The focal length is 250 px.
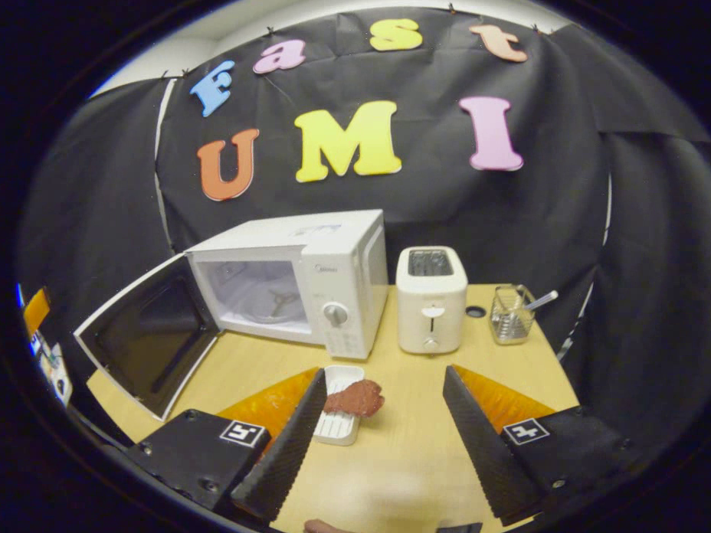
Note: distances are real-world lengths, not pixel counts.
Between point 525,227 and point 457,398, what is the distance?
0.761 m

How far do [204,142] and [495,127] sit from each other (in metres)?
1.042

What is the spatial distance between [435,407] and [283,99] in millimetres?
1073

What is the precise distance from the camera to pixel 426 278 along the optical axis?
0.425m

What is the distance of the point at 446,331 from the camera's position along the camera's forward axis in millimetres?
403

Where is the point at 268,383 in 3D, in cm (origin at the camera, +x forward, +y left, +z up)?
(40.7, 17.3, -25.2)

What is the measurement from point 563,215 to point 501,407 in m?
0.832

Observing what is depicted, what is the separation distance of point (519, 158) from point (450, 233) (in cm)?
36.7

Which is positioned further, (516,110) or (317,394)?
(516,110)

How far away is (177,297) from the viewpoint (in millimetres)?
450

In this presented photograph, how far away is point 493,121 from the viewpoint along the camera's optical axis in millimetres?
537

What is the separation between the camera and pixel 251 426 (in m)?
0.066

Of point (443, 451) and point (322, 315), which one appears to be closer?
point (443, 451)

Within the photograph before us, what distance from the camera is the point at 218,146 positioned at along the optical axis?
741mm

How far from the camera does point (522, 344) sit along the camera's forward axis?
0.414 meters

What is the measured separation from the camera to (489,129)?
1.814 feet

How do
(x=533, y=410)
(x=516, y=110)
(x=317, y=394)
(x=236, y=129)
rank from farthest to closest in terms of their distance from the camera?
(x=236, y=129) → (x=516, y=110) → (x=317, y=394) → (x=533, y=410)

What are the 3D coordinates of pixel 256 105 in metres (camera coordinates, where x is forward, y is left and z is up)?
(0.672, 0.384, 0.677)

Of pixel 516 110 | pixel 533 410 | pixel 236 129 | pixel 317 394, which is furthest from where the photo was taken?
pixel 236 129

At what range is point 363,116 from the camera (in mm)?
653

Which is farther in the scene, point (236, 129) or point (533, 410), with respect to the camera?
point (236, 129)

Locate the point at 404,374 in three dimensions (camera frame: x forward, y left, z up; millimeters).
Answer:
(397, -84, -218)

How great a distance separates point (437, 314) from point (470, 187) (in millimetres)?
493
